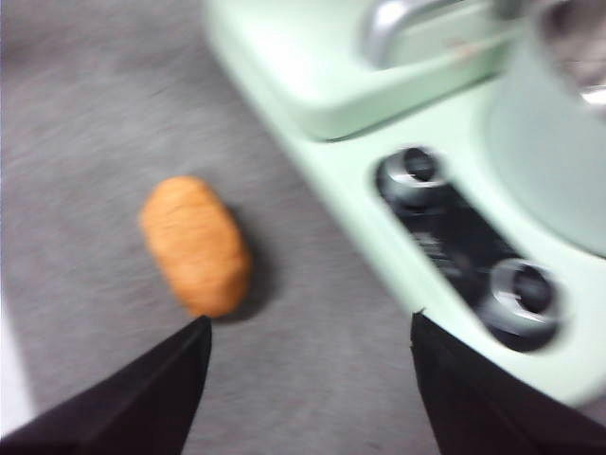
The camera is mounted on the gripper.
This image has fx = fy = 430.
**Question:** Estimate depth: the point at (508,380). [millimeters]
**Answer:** The point at (508,380) sits about 84mm away.

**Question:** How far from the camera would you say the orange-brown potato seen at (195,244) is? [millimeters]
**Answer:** Depth: 249mm.

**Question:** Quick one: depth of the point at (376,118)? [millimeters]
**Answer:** Roughly 279mm from the viewpoint.

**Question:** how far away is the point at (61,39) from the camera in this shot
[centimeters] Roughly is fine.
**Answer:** The depth is 40cm.

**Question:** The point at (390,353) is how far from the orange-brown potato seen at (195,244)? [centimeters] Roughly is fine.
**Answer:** That's roughly 14cm.

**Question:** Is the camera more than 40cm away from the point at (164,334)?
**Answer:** no

